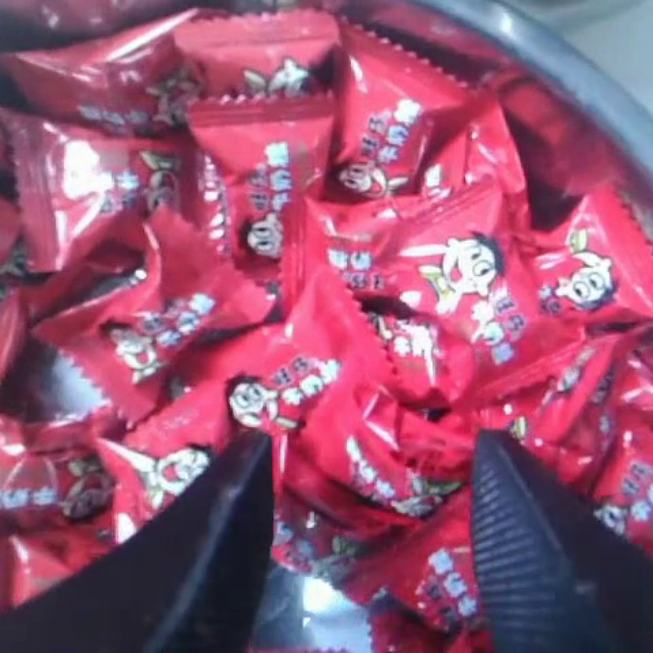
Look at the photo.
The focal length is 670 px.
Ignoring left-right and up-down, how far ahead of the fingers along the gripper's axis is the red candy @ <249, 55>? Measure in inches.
1.4 in

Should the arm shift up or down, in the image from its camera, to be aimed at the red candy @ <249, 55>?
Up

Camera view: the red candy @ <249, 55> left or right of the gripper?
Left

